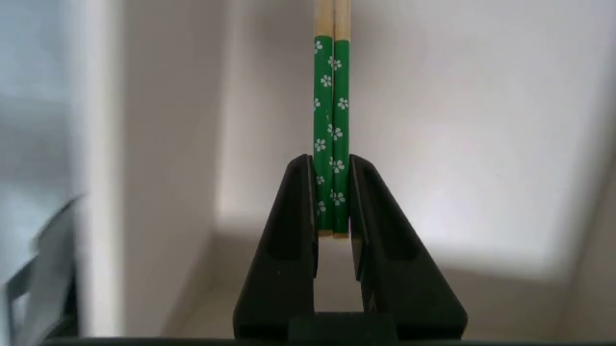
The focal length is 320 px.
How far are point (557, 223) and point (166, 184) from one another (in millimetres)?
317

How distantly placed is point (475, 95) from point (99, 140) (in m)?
0.263

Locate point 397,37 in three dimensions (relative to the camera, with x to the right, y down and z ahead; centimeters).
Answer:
(7.3, -10.9, 25.1)

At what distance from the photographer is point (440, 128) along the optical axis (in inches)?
10.41

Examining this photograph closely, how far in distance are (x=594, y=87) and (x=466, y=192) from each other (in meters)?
0.124

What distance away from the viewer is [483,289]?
0.959ft

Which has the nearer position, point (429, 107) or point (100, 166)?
point (100, 166)

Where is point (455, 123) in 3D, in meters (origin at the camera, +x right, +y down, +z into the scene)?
(0.124, -0.042, 0.262)

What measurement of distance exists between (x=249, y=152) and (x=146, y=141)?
0.113 m

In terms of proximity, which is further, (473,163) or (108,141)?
(473,163)

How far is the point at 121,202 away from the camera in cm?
16.5

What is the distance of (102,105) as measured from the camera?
0.467 ft

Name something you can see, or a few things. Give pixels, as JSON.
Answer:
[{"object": "chopsticks", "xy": [333, 96]}]

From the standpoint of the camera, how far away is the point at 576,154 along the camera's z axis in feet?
0.842

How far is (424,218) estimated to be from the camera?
11.13 inches

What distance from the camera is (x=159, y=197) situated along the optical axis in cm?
19.9

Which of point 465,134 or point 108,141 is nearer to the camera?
point 108,141

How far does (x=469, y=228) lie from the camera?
0.282 meters
